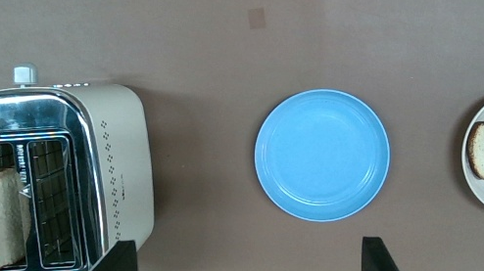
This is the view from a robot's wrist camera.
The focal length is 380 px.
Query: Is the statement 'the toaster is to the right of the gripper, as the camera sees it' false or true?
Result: false
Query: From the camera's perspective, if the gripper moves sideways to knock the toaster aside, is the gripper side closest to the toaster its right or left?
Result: left
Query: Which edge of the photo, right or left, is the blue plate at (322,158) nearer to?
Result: right
